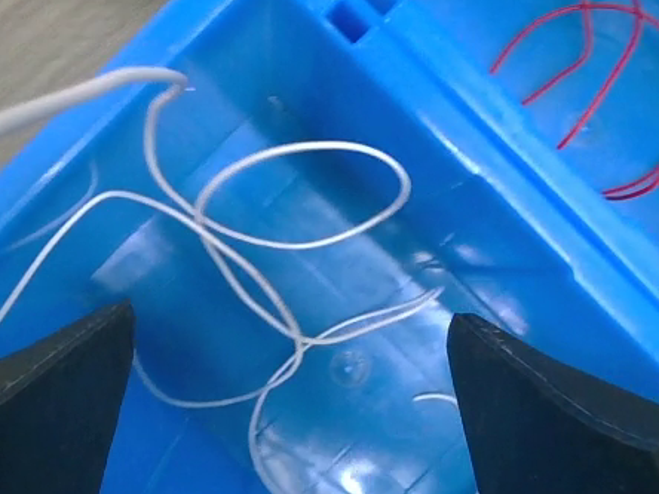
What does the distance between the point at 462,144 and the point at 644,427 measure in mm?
92

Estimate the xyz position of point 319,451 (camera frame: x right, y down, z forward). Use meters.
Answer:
(-0.005, 0.091, 0.258)

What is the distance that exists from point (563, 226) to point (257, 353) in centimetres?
14.7

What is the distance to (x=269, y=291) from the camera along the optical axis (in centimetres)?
25.6

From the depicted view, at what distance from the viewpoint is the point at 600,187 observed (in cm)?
27.0

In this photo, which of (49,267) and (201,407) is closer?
(49,267)

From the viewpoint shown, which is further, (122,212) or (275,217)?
(275,217)

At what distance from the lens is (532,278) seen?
0.184m

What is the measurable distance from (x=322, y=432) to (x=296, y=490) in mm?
28

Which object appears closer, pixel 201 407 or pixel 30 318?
pixel 30 318

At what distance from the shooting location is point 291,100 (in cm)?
23.8

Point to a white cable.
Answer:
[297, 343]

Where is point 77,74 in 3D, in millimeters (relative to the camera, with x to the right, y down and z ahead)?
(-112, -77, 253)

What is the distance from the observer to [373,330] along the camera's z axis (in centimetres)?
26.0

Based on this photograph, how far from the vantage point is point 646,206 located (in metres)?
0.272

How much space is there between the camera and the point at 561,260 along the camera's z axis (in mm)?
156

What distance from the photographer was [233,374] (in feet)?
0.834

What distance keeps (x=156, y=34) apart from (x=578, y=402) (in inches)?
5.03
